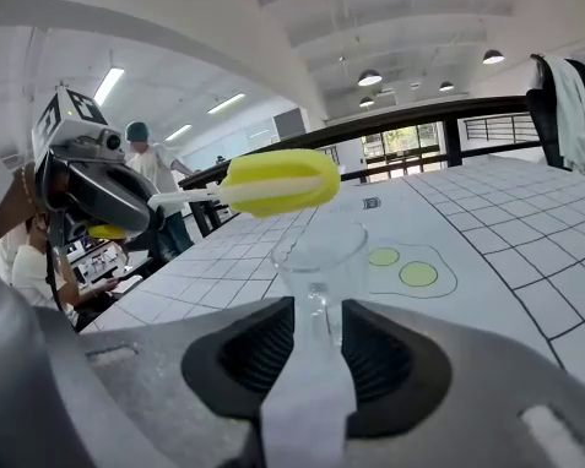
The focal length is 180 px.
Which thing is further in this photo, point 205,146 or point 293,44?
point 205,146

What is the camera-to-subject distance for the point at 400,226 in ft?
0.987

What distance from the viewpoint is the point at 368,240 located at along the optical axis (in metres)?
0.297

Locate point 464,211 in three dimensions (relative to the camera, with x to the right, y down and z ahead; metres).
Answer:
(0.312, -0.031, 0.254)

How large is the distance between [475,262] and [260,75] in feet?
9.667

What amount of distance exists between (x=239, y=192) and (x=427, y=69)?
6.420 meters

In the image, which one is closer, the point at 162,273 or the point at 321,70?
the point at 162,273

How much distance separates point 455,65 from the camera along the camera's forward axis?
2585mm

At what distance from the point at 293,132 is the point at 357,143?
2341 millimetres

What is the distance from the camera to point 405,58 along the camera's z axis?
2.897 m

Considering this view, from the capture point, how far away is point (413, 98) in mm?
3975

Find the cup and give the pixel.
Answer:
(320, 261)

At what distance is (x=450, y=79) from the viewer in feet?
9.856

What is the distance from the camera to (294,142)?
0.815 m

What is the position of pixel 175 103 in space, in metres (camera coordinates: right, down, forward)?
(-3.077, -3.170, 3.642)

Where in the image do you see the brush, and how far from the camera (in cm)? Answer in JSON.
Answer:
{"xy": [280, 181], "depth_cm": 12.5}

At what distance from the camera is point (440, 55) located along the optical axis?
248.9 cm

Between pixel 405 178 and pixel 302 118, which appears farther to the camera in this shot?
pixel 302 118

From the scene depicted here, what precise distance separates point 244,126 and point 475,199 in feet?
18.622
